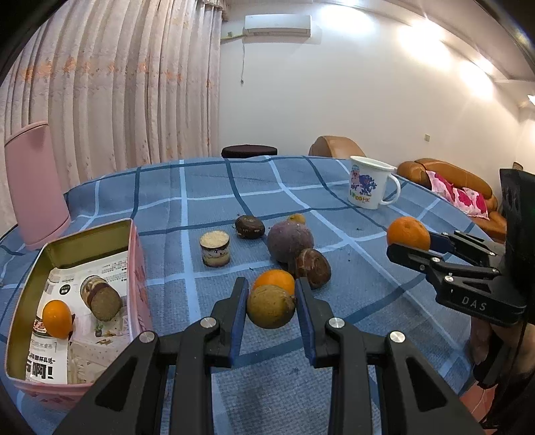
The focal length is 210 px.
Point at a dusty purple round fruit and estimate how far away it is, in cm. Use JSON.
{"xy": [288, 237], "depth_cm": 20.6}
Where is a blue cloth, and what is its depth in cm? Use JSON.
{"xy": [272, 392], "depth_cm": 10.7}
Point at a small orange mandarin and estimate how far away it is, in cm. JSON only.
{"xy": [276, 277], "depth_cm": 16.4}
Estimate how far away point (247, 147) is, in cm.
216.4
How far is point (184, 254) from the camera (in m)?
0.230
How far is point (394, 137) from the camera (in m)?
2.095
